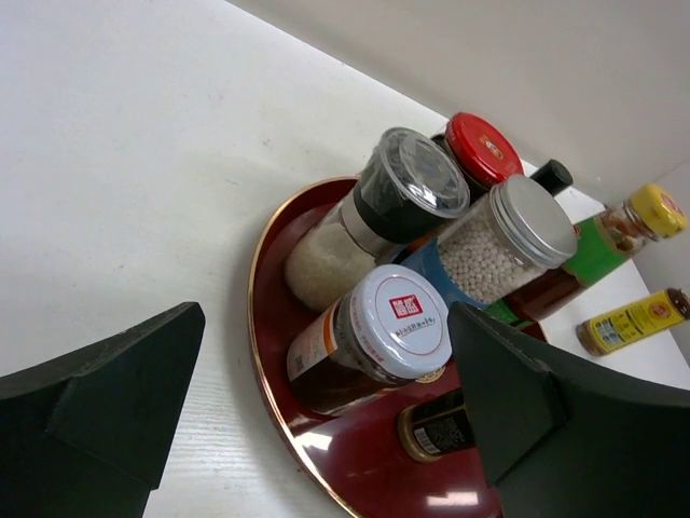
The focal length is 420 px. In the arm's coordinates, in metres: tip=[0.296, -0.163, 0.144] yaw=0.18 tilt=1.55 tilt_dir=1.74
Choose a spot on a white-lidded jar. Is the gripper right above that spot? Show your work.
White-lidded jar: pixel (398, 323)
Spot straight below the gripper: (208, 416)
Gap right in the image ≈ 0.061 m
Gap up in the image ≈ 0.030 m
Image right, in the arm's axes = (cos(yaw), sin(yaw)) = (cos(0.18), sin(0.18)) = (0.984, 0.179)
Image up, in the arm's axes = (-sin(yaw), cos(yaw)) = (-0.179, 0.984)
Move = gap right × image right + gap up × image up = 0.061 × (0.984, 0.179) + 0.030 × (-0.179, 0.984) = (0.055, 0.040) m
Goal = tip + move = (0.296, -0.163) + (0.055, 0.040) = (0.351, -0.123) m
Distance to move = √(0.055² + 0.040²) = 0.068 m
Lined up (within 0.02 m)? 0.068 ≥ 0.02, so no
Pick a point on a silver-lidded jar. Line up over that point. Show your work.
Silver-lidded jar: pixel (524, 221)
Spot straight below the gripper: (208, 416)
Gap right in the image ≈ 0.106 m
Gap up in the image ≈ 0.076 m
Image right, in the arm's axes = (cos(yaw), sin(yaw)) = (cos(0.18), sin(0.18)) = (0.984, 0.179)
Image up, in the arm's axes = (-sin(yaw), cos(yaw)) = (-0.179, 0.984)
Move = gap right × image right + gap up × image up = 0.106 × (0.984, 0.179) + 0.076 × (-0.179, 0.984) = (0.091, 0.094) m
Goal = tip + move = (0.296, -0.163) + (0.091, 0.094) = (0.387, -0.069) m
Distance to move = √(0.091² + 0.094²) = 0.131 m
Lined up before moving (within 0.02 m)? 0.131 ≥ 0.02, so no
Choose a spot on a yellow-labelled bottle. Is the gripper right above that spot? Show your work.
Yellow-labelled bottle: pixel (636, 318)
Spot straight below the gripper: (208, 416)
Gap right in the image ≈ 0.412 m
Gap up in the image ≈ 0.151 m
Image right, in the arm's axes = (cos(yaw), sin(yaw)) = (cos(0.18), sin(0.18)) = (0.984, 0.179)
Image up, in the arm's axes = (-sin(yaw), cos(yaw)) = (-0.179, 0.984)
Move = gap right × image right + gap up × image up = 0.412 × (0.984, 0.179) + 0.151 × (-0.179, 0.984) = (0.378, 0.222) m
Goal = tip + move = (0.296, -0.163) + (0.378, 0.222) = (0.674, 0.059) m
Distance to move = √(0.378² + 0.222²) = 0.438 m
Lined up (within 0.02 m)? 0.438 ≥ 0.02, so no
